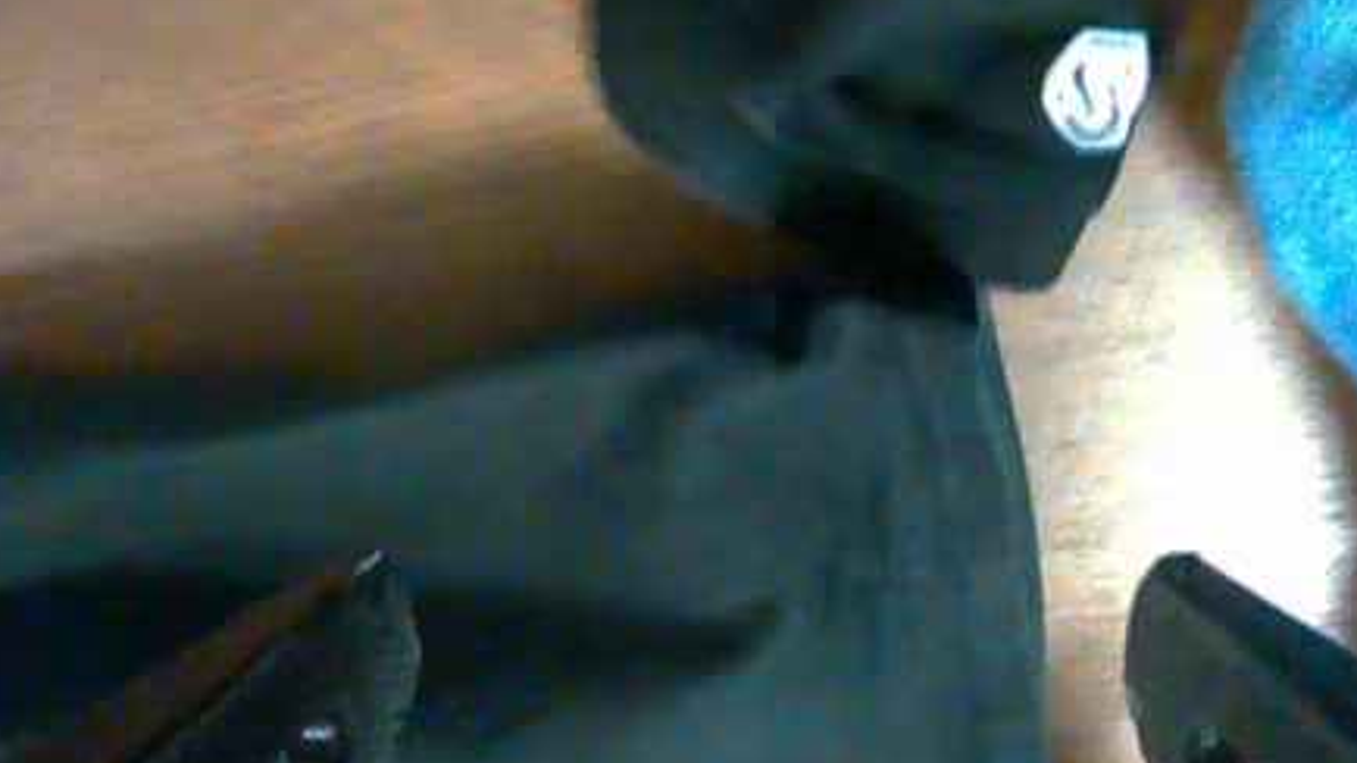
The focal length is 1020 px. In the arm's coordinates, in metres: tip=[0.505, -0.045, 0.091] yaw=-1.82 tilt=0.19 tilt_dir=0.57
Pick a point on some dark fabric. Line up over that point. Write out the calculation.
Dark fabric: at (695, 514)
Spot straight below the gripper: (844, 274)
Gap right in the image ≈ -0.027 m
Gap up in the image ≈ -0.047 m
Image right, in the arm's axes = (cos(yaw), sin(yaw)) = (cos(-1.82), sin(-1.82)) = (-0.247, -0.969)
Image up, in the arm's axes = (-sin(yaw), cos(yaw)) = (0.969, -0.247)
Move = gap right × image right + gap up × image up = -0.027 × (-0.247, -0.969) + (-0.047) × (0.969, -0.247) = (-0.039, 0.038) m
Target = tip + move = (0.505, -0.045) + (-0.039, 0.038) = (0.466, -0.007) m
Distance to move = √((-0.039)² + 0.038²) = 0.054 m
Lined up before the move (within 0.02 m)? 0.054 ≥ 0.02, so no
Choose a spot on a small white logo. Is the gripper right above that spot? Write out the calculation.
Small white logo: at (1092, 95)
Spot straight below the gripper: (844, 274)
Gap right in the image ≈ 0.038 m
Gap up in the image ≈ 0.036 m
Image right, in the arm's axes = (cos(yaw), sin(yaw)) = (cos(-1.82), sin(-1.82)) = (-0.247, -0.969)
Image up, in the arm's axes = (-sin(yaw), cos(yaw)) = (0.969, -0.247)
Move = gap right × image right + gap up × image up = 0.038 × (-0.247, -0.969) + 0.036 × (0.969, -0.247) = (0.025, -0.046) m
Target = tip + move = (0.505, -0.045) + (0.025, -0.046) = (0.530, -0.091) m
Distance to move = √(0.025² + (-0.046)²) = 0.052 m
Lined up (within 0.02 m)? 0.052 ≥ 0.02, so no
